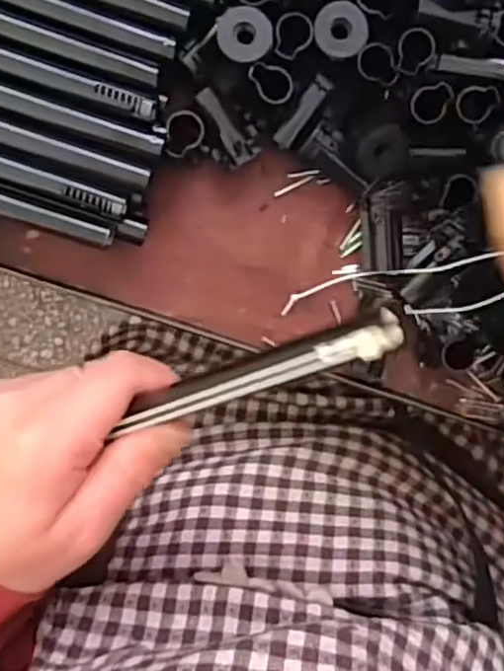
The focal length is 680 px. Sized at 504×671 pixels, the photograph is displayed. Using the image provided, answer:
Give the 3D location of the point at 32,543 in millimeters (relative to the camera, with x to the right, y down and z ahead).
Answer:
(-73, 70, 238)

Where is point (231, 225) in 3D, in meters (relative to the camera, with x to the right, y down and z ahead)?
(-0.009, -0.051, 0.313)

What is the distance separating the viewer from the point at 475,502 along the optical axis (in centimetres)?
39.5

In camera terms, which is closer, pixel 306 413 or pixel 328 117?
pixel 328 117

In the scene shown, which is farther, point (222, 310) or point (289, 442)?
point (289, 442)

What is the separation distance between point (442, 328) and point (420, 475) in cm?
10.3

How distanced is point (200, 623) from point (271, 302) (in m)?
0.15

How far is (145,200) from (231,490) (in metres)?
0.15

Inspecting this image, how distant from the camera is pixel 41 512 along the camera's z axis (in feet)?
0.77

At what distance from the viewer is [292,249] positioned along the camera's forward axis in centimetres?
31.6

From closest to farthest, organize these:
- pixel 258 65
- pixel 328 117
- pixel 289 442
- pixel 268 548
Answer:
1. pixel 258 65
2. pixel 328 117
3. pixel 268 548
4. pixel 289 442

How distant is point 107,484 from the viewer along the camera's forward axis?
0.799ft

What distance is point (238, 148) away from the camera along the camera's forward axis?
0.29 meters

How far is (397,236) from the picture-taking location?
0.30m

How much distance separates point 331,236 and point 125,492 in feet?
0.48

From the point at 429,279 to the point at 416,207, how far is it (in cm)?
3.4

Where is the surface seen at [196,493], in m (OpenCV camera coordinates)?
(-0.028, 0.082, 0.361)

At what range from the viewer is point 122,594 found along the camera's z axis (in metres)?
0.32

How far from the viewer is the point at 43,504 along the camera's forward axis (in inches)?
9.23

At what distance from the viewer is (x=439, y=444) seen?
0.42 metres

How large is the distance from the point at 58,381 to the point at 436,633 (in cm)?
18.4

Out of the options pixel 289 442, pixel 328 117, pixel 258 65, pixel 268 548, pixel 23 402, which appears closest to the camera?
pixel 23 402
